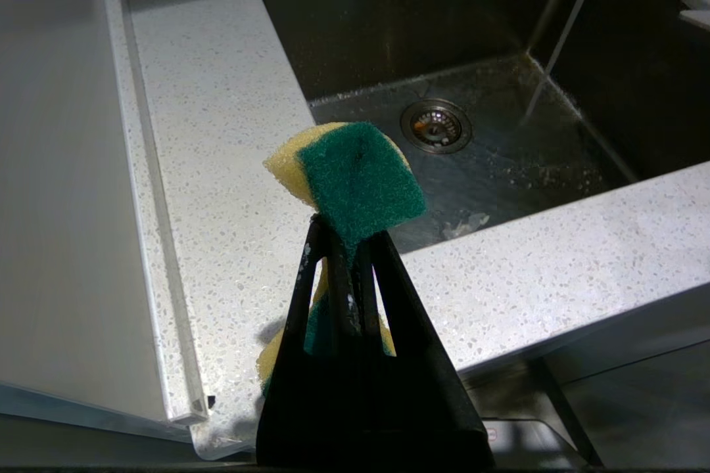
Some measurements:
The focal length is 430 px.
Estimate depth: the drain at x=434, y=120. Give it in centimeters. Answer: 71.6 cm.
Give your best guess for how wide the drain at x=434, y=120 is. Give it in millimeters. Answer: 117 mm.
